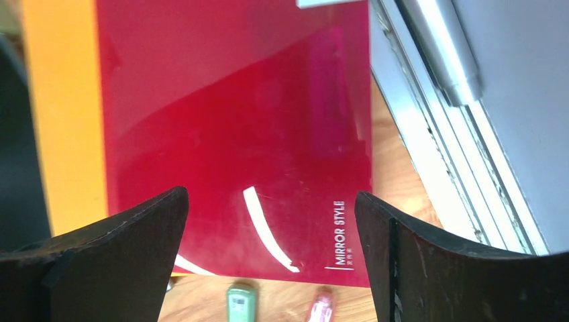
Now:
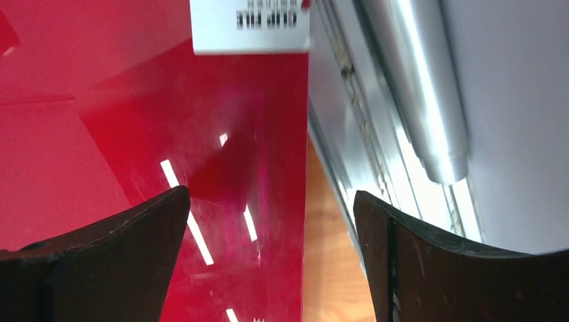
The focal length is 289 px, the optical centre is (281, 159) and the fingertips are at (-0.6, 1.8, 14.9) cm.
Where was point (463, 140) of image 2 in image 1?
[472, 64]
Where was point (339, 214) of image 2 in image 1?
[391, 121]
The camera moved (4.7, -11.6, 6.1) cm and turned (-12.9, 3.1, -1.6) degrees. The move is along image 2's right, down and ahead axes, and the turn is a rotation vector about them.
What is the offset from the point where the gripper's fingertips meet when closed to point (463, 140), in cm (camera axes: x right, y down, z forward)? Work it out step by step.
Same point in image 1: (472, 64)
Lens distortion: small
Without the rotation = (472, 64) rotated by (12.9, -3.1, 1.6) degrees = (472, -4)
Disparity in y = -4 - 140 = -144 px
Pixels from centre = -4 - 159 = -163 px
Depth = (focal length · move down - pixels from centre · move ahead) / disparity = (289 · (-11.6) - (-163) · 6.1) / (-144) = (-3352.4 - (-994.3)) / (-144) = -2358.1 / (-144) = 16.4 cm
Right of the camera = (x - centre x) · depth / focal length = (463 - 281) · 16.4 / 289 = 10.3 cm
Down from the camera = (y - centre y) · depth / focal length = (140 - 159) · 16.4 / 289 = -1.1 cm
Offset = (right, down, depth) - fingertips = (10.3, -1.1, 16.4) - (-0.6, 1.8, 14.9) = (10.9, -2.9, 1.5) cm
Would closing now pinch that exact spot? no
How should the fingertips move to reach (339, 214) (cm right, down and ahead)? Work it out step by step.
Same point in image 1: (391, 121)
Lens distortion: small
Without the rotation = (391, 121) rotated by (12.9, -3.1, 1.6) degrees = (381, 56)
Disparity in y = 56 - 214 = -158 px
Pixels from centre = 56 - 159 = -103 px
Depth = (focal length · move down - pixels from centre · move ahead) / disparity = (289 · (-11.6) - (-103) · 6.1) / (-158) = (-3352.4 - (-628.3)) / (-158) = -2724.1 / (-158) = 17.2 cm
Right of the camera = (x - centre x) · depth / focal length = (339 - 281) · 17.2 / 289 = 3.5 cm
Down from the camera = (y - centre y) · depth / focal length = (214 - 159) · 17.2 / 289 = 3.3 cm
Offset = (right, down, depth) - fingertips = (3.5, 3.3, 17.2) - (-0.6, 1.8, 14.9) = (4.1, 1.5, 2.3) cm
Would closing now pinch that exact spot? no
